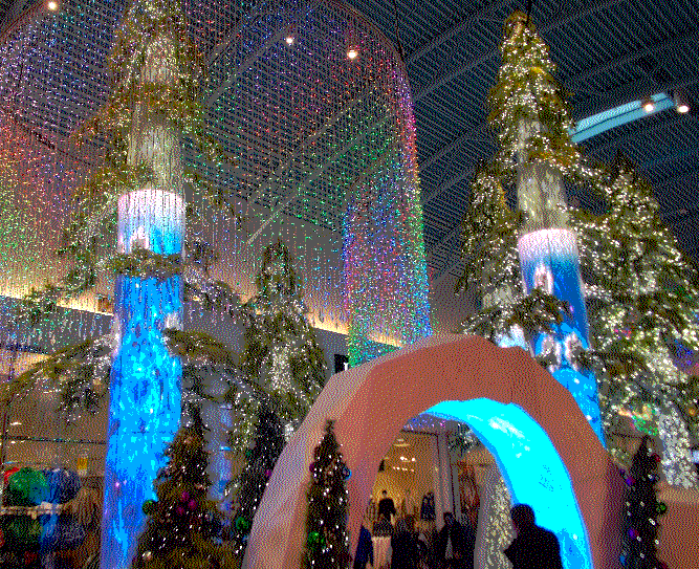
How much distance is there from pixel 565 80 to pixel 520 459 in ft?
36.1

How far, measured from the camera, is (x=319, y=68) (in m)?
7.13

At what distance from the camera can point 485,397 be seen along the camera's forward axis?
4.27 metres

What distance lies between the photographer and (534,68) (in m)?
9.05

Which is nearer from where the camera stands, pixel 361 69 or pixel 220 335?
pixel 361 69

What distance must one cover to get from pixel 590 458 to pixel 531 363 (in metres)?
0.92

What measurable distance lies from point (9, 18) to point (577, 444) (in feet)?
30.9

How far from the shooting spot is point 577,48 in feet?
43.5

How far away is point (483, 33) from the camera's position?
12701 mm

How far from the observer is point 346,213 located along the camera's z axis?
7586 millimetres

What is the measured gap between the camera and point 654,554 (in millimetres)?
4900

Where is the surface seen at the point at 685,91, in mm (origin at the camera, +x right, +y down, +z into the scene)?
(6878, -3942, 14067)

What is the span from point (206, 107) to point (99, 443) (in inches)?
220

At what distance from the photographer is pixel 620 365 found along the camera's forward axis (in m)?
8.19

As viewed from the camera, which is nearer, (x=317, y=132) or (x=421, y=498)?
(x=317, y=132)

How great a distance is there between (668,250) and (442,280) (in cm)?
909

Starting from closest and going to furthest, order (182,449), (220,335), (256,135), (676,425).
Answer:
(182,449) < (256,135) < (676,425) < (220,335)

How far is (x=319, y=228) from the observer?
1002 cm

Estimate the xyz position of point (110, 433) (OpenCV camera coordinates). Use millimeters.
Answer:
(-2097, 1307, 6072)

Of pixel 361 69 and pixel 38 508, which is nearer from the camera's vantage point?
pixel 361 69

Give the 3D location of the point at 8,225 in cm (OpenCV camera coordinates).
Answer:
(-364, -63, 741)

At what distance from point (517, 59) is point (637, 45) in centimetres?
534

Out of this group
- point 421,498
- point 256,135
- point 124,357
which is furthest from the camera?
point 421,498
